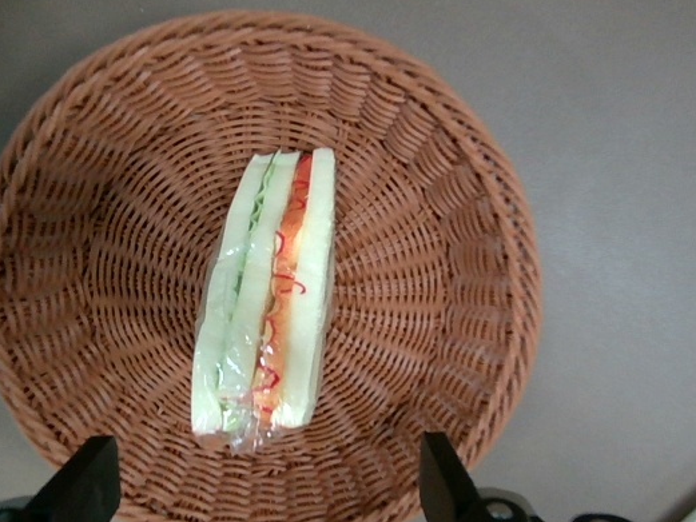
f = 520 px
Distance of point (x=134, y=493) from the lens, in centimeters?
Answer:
about 29.1 cm
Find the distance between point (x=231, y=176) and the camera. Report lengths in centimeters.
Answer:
about 29.4 cm
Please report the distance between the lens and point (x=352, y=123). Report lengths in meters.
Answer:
about 0.292 m
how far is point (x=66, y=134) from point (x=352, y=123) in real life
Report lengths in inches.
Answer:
about 5.8 in
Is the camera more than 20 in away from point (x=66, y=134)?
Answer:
no
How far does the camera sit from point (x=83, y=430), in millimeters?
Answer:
about 291 mm
